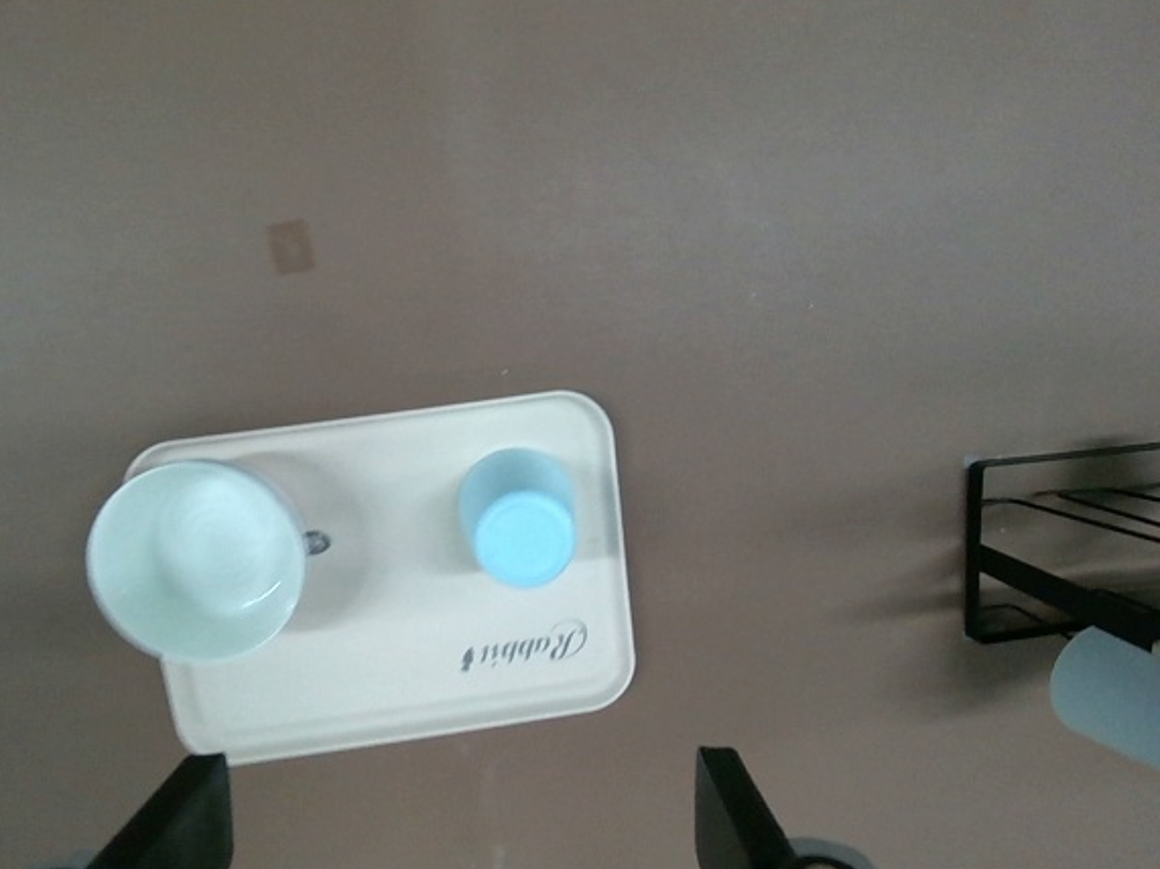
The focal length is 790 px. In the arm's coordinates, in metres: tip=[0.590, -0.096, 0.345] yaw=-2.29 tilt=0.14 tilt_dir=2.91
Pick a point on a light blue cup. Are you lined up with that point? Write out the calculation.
Light blue cup: at (517, 494)
Going straight down, the gripper lands at: (464, 451)
Gap right in the image ≈ 0.028 m
Gap up in the image ≈ -0.008 m
Image right, in the arm's axes = (cos(yaw), sin(yaw)) = (cos(-2.29), sin(-2.29)) = (-0.659, -0.752)
Image up, in the arm's axes = (-sin(yaw), cos(yaw)) = (0.752, -0.659)
Move = gap right × image right + gap up × image up = 0.028 × (-0.659, -0.752) + (-0.008) × (0.752, -0.659) = (-0.024, -0.016) m
Goal = tip + move = (0.590, -0.096) + (-0.024, -0.016) = (0.566, -0.112) m
Distance to move = √((-0.024)² + (-0.016)²) = 0.029 m
Lined up (within 0.02 m)? 0.029 ≥ 0.02, so no
